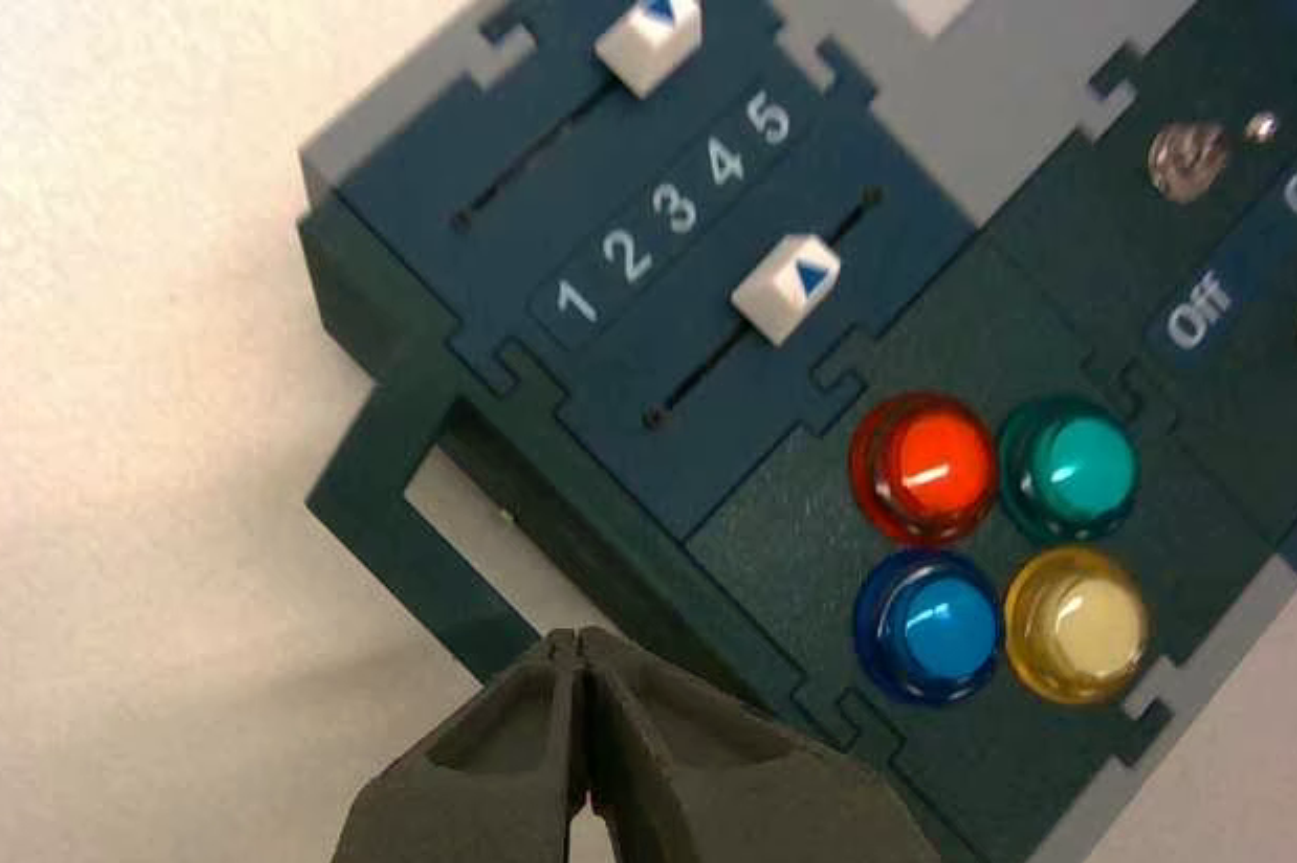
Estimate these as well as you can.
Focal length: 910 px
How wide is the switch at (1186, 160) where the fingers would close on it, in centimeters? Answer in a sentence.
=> The width across the switch at (1186, 160) works out to 2 cm.
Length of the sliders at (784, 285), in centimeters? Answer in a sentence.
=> The object referred to as the sliders at (784, 285) is roughly 2 cm long.
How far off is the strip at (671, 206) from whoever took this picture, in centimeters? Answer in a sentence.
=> In this image, the depth of the strip at (671, 206) is roughly 19 cm.
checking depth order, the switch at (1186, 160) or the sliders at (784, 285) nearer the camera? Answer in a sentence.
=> Of the switch at (1186, 160) and the sliders at (784, 285), the shallower in depth is the sliders.
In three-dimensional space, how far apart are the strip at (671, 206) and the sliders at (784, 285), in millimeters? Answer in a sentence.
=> The direct distance between the strip at (671, 206) and the sliders at (784, 285) works out to 31 mm.
